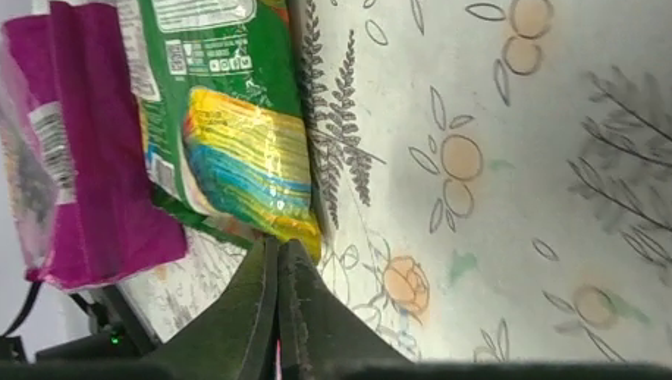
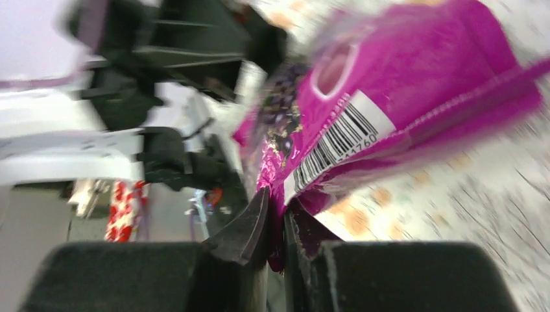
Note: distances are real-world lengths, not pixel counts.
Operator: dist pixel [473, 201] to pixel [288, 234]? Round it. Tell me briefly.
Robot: 8 inches or so.
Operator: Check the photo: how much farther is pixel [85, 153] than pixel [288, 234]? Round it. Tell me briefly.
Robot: About 12 inches further away.
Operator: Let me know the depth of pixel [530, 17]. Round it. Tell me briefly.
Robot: About 9 inches from the camera.
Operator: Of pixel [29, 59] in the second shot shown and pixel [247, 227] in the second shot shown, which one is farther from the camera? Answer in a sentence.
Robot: Pixel [29, 59] in the second shot shown is deeper.
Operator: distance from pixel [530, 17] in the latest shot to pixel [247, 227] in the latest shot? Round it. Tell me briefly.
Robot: 12 inches or so.
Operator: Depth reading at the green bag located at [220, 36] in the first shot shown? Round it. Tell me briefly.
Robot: 7 inches.
